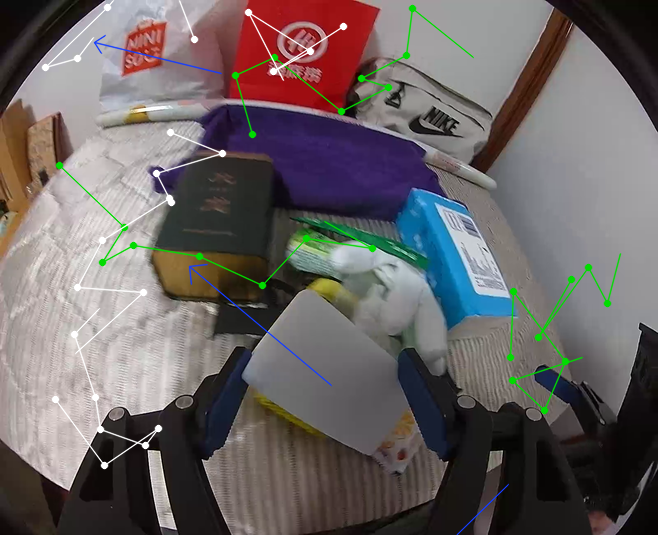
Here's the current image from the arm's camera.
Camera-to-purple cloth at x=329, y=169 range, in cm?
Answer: 31.9
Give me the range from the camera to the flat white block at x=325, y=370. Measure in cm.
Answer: 10.4
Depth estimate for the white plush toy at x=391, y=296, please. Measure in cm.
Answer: 14.9
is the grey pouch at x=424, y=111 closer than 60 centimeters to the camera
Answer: Yes.
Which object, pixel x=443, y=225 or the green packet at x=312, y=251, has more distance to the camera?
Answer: pixel x=443, y=225
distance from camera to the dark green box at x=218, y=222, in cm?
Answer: 14.7
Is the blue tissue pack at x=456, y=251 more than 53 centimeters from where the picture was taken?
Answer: No.
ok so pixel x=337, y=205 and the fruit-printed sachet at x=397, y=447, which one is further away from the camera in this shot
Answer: pixel x=337, y=205
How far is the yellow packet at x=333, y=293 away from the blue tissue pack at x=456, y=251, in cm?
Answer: 12.9
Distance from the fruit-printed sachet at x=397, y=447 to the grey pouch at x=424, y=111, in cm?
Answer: 55.0
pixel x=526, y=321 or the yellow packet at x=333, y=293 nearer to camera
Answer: yellow packet at x=333, y=293
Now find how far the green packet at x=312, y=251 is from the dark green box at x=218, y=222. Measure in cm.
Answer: 7.2
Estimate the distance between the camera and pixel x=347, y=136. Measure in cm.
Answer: 37.4
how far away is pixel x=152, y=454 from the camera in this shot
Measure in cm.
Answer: 11.2
